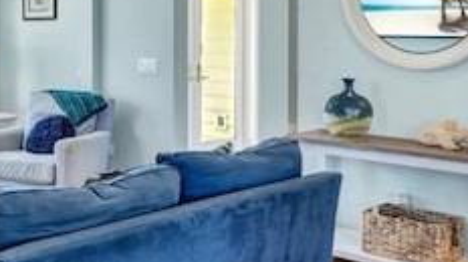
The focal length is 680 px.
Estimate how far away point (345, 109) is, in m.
4.00
